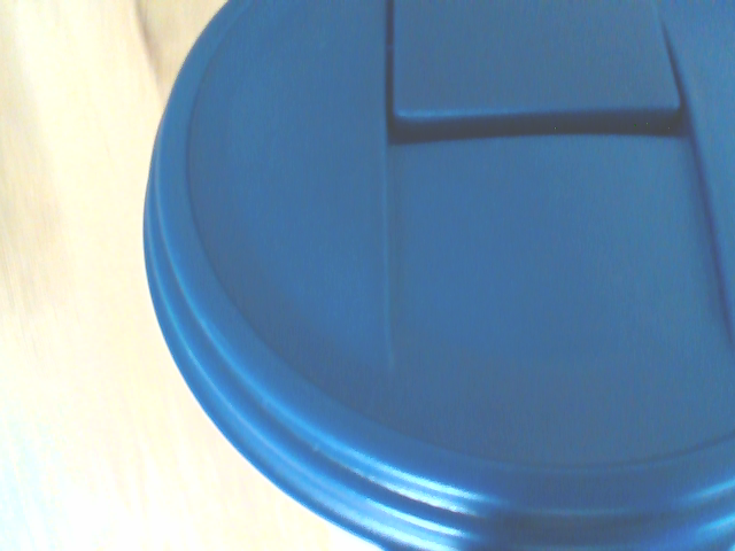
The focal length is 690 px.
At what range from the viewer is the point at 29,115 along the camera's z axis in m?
0.34

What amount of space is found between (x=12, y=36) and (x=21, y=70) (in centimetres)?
1.6

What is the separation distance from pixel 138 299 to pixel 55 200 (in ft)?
0.21

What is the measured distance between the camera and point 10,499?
377mm

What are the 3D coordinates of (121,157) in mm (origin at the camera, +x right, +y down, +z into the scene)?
(-123, -55, 348)

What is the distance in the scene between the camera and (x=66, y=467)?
1.238 ft

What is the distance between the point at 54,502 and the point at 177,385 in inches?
3.63

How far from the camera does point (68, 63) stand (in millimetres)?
337

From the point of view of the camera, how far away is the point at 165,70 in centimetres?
34.5

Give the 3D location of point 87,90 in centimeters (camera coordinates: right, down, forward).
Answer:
(-13.6, -8.7, 34.1)

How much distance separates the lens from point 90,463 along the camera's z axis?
37.9 centimetres

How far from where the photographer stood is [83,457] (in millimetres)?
378

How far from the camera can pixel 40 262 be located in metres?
0.35

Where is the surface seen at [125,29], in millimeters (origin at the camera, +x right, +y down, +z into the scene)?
(-117, -116, 338)

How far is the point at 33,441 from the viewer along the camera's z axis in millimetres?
372

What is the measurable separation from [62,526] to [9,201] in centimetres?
17.9

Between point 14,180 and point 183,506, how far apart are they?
196 mm

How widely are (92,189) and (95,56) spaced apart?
0.06 m
